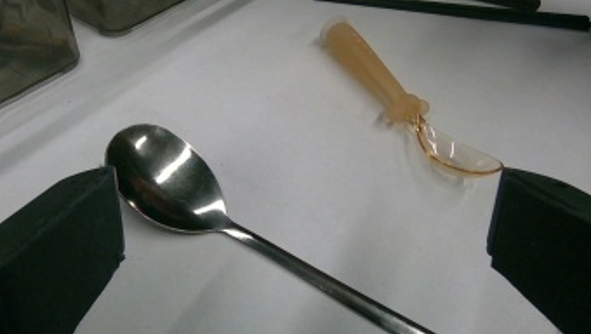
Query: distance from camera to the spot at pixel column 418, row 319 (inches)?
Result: Estimated at 6 inches.
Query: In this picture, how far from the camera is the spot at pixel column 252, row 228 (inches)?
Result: 6 inches, roughly.
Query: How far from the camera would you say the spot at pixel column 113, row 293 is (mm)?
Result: 123 millimetres or so.
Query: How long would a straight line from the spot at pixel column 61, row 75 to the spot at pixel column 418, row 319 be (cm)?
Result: Somewhere around 19 centimetres.
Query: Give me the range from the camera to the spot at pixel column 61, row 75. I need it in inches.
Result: About 7 inches.
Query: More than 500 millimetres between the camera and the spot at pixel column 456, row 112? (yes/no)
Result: no
